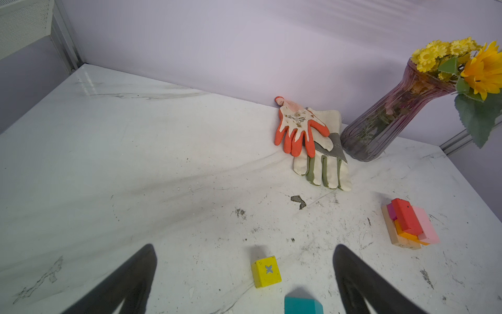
Drag the pink bar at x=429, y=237 horizontally toward the nearest side edge of the frame. Which of its sides is at the back, left or right?
A: right
B: left
B
If a right-to-left scan line sweeps across the photo, does it pass the gripper after or before the pink bar?
A: after
B: before
A
